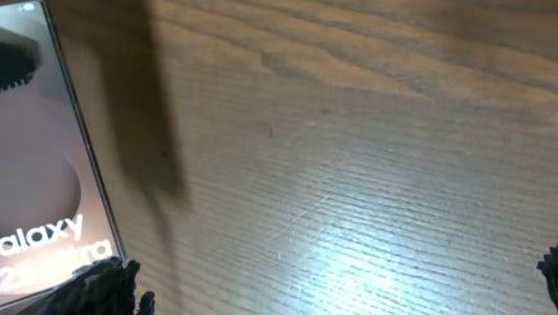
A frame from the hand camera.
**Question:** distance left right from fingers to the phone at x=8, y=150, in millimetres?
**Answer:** left by 179 mm

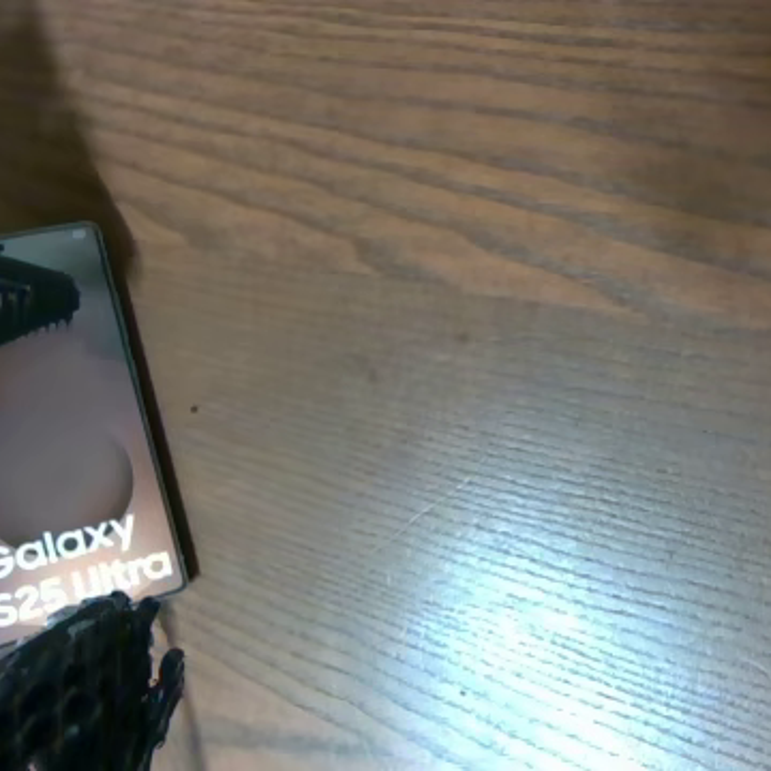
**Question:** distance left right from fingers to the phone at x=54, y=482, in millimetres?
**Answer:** left by 175 mm

